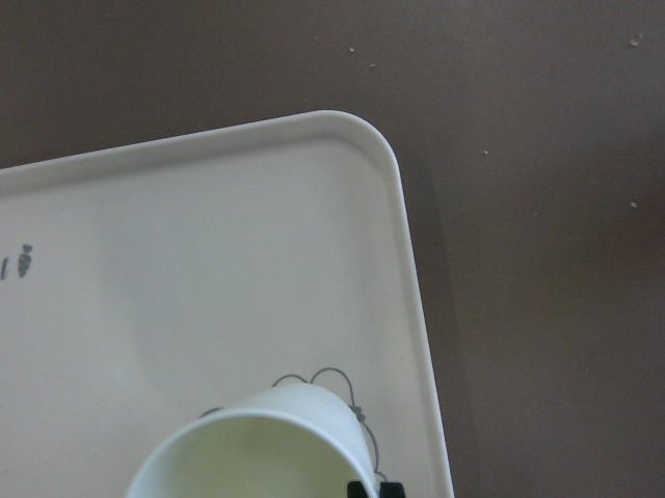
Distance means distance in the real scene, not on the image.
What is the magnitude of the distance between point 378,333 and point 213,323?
8.2 cm

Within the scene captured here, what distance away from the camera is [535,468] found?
22.7 cm

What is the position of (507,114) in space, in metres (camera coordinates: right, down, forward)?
(0.084, -0.064, 0.232)

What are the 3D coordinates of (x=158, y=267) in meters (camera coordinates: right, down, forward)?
(-0.088, 0.010, 0.243)

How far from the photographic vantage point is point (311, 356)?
236 mm

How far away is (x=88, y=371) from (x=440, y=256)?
18.6cm

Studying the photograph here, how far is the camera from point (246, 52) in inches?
9.55

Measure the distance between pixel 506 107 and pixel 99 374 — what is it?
0.242 metres

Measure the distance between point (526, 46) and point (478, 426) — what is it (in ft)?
0.607

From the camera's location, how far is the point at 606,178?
0.747 ft

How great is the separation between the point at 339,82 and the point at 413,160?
2.11 inches

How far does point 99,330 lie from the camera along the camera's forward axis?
24.4 cm

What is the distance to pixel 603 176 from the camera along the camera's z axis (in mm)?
228

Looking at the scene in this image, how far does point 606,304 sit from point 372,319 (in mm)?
110

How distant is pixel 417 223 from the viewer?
0.234 metres

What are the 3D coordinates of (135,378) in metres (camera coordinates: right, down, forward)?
(-0.100, 0.066, 0.242)

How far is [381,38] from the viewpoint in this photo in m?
0.238

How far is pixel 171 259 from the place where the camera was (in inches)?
9.53
